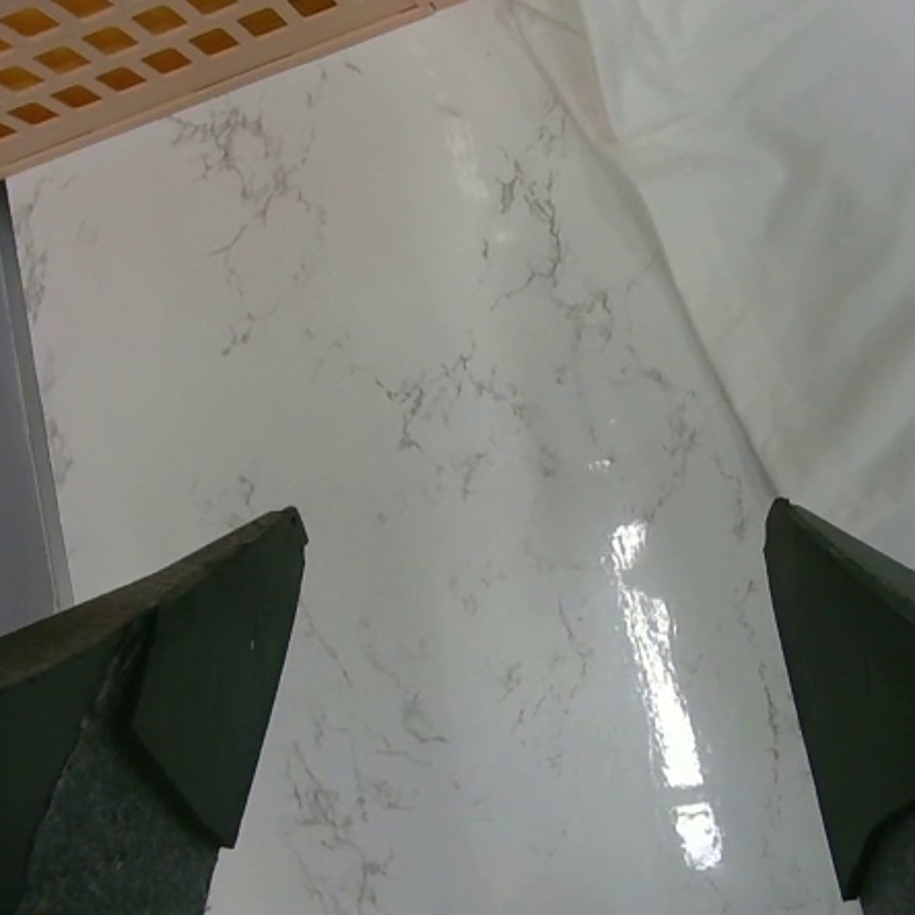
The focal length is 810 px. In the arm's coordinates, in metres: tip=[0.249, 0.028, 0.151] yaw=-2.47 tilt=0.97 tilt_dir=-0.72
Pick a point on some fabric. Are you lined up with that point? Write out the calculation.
Fabric: pixel (901, 141)
Going straight down, the gripper lands at: (634, 501)
Gap right in the image ≈ 0.092 m
Gap up in the image ≈ 0.120 m
Image right, in the arm's axes = (cos(yaw), sin(yaw)) = (cos(-2.47), sin(-2.47)) = (-0.783, -0.622)
Image up, in the arm's axes = (-sin(yaw), cos(yaw)) = (0.622, -0.783)
Move = gap right · image right + gap up · image up = 0.092 · (-0.783, -0.622) + 0.120 · (0.622, -0.783) = (0.003, -0.151) m
Goal = tip + move = (0.249, 0.028) + (0.003, -0.151) = (0.252, -0.123) m
Distance to move = √(0.003² + (-0.151)²) = 0.151 m
Lined up (within 0.02 m)? 0.151 ≥ 0.02, so no
